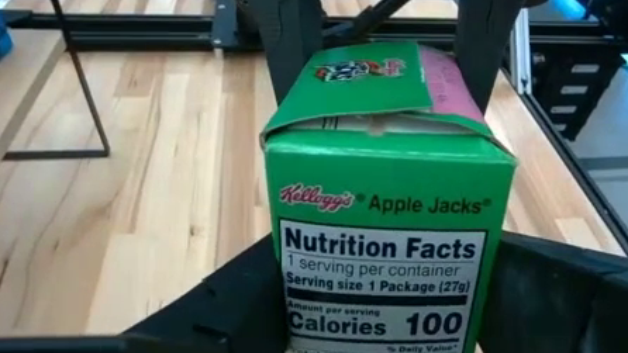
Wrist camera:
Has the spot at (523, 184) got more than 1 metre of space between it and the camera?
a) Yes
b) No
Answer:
b
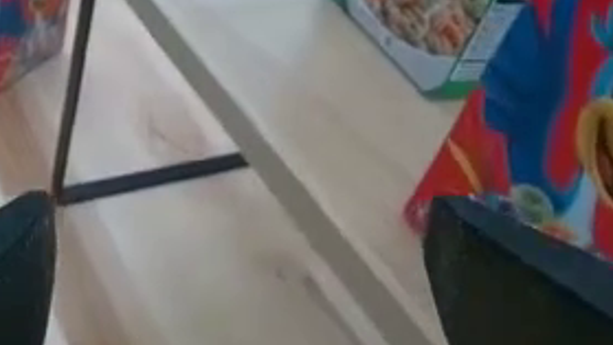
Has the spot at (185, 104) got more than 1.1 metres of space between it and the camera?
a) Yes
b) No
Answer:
b
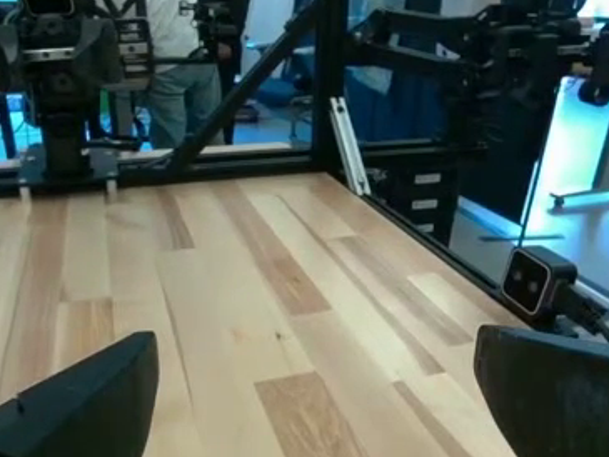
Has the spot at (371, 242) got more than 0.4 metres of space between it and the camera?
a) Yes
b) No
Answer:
a
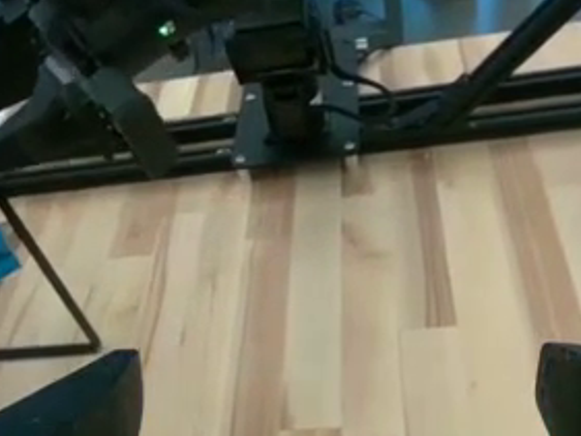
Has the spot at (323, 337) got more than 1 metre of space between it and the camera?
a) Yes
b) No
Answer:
b
